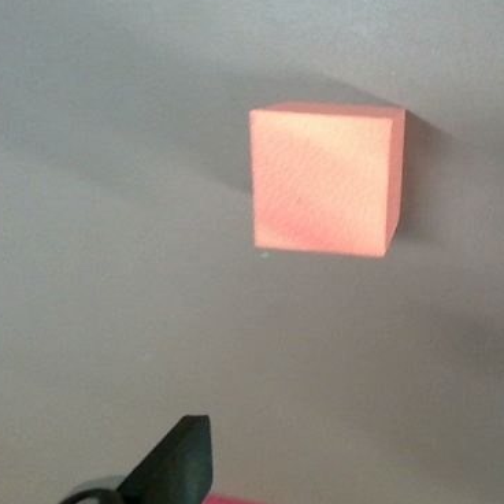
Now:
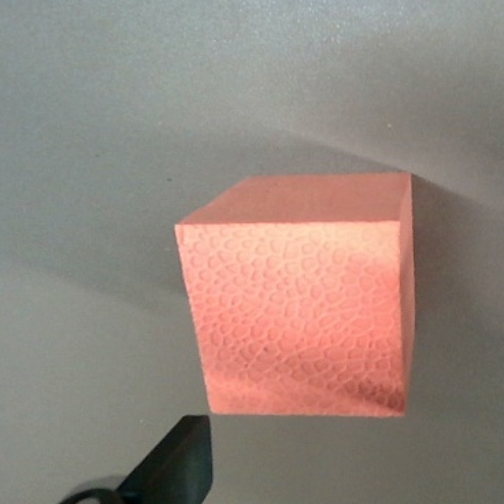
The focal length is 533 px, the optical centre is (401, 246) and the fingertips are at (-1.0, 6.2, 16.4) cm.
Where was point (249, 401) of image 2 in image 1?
[282, 237]
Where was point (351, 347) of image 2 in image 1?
[354, 203]
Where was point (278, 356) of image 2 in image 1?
[306, 206]
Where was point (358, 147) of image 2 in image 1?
[370, 87]
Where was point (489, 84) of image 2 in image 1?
[464, 50]
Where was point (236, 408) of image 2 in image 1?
[273, 242]
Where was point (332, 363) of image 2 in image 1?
[340, 214]
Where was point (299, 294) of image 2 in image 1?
[324, 163]
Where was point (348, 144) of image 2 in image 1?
[363, 84]
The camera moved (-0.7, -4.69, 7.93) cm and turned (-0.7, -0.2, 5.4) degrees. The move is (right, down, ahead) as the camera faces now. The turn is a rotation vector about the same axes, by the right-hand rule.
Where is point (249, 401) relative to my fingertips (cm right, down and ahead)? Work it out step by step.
Same point in image 1: (282, 237)
Lens distortion: small
Without the rotation = (282, 237) rotated by (0.7, 0.2, -5.4) degrees = (283, 242)
Parallax in y = 242 - 401 = -159 px
Pixels from centre = 242 - 246 = -4 px
Depth = (focal length * move down - pixels from centre * move ahead) / parallax = (533 * (-4.69) - (-4) * 7.93) / (-159) = (-2499.77 - (-31.72)) / (-159) = -2468.05 / (-159) = 15.5 cm
Right of the camera = (x - centre x) * depth / focal length = (249 - 401) * 15.5 / 533 = -4.4 cm
Down from the camera = (y - centre y) * depth / focal length = (401 - 246) * 15.5 / 533 = 4.5 cm
Offset = (right, down, depth) - fingertips = (-4.4, 4.5, 15.5) - (-1.0, 6.2, 16.4) = (-3.4, -1.7, -0.9) cm
Between the fingers? no
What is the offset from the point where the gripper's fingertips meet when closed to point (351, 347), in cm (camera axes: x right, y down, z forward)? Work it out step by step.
Same point in image 1: (354, 203)
Lens distortion: small
Without the rotation = (354, 203) rotated by (0.7, 0.2, -5.4) degrees = (352, 201)
Parallax in y = 201 - 347 = -146 px
Pixels from centre = 201 - 246 = -45 px
Depth = (focal length * move down - pixels from centre * move ahead) / parallax = (533 * (-4.69) - (-45) * 7.93) / (-146) = (-2499.77 - (-356.85)) / (-146) = -2142.92 / (-146) = 14.7 cm
Right of the camera = (x - centre x) * depth / focal length = (351 - 401) * 14.7 / 533 = -1.4 cm
Down from the camera = (y - centre y) * depth / focal length = (347 - 246) * 14.7 / 533 = 2.8 cm
Offset = (right, down, depth) - fingertips = (-1.4, 2.8, 14.7) - (-1.0, 6.2, 16.4) = (-0.4, -3.4, -1.7) cm
Between the fingers? no
